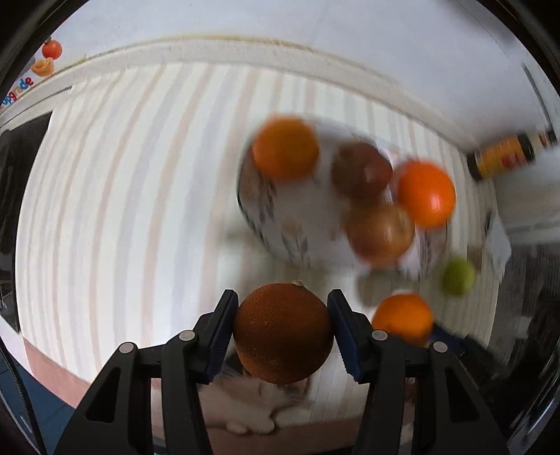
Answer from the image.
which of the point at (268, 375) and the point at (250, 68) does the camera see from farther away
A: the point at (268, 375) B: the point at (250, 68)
B
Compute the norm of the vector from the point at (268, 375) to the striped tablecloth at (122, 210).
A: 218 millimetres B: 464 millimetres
A
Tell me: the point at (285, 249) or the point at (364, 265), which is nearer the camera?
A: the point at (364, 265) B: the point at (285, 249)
B
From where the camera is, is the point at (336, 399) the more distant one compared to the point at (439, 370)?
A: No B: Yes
B
